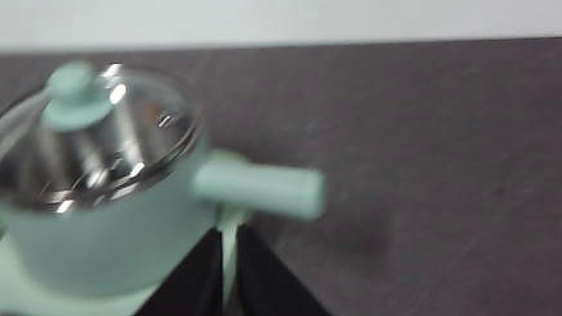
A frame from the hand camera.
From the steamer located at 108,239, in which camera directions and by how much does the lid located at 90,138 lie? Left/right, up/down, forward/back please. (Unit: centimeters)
left: 1.7; up: 6.1; forward: 2.5
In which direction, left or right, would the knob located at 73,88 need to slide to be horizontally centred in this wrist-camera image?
right
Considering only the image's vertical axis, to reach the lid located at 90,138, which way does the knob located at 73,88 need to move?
down
